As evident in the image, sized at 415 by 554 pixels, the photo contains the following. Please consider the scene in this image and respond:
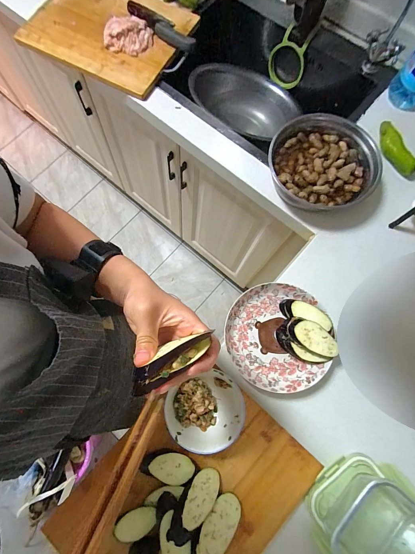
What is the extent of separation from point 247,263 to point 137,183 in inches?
24.07

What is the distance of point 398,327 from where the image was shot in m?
0.54

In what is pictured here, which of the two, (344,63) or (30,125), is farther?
(30,125)

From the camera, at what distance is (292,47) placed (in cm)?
77.0

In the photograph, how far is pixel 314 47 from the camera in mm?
773

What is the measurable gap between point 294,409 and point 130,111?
0.87 metres

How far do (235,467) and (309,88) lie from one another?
3.308ft

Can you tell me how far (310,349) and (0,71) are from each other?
5.762 feet

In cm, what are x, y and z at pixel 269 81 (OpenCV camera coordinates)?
(17.7, -59.4, 87.2)

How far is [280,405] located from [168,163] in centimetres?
75.2

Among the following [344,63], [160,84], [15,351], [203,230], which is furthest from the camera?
[203,230]

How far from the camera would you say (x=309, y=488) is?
16.52 inches

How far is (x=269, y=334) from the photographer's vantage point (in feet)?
1.62

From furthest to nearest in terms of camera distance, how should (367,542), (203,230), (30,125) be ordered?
(30,125) > (203,230) > (367,542)

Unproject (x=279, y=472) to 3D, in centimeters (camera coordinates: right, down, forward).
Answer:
(11.8, 33.9, 41.5)

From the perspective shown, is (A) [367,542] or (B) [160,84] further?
(B) [160,84]

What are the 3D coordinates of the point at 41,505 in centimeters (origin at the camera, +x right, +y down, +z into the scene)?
(-51.5, 70.8, 65.7)

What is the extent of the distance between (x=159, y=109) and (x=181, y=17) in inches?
11.04

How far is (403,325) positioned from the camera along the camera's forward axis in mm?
529

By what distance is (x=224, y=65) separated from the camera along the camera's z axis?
83.5 centimetres

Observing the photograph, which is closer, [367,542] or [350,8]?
[367,542]

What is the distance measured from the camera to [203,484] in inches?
14.87

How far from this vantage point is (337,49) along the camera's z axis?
76.5 centimetres
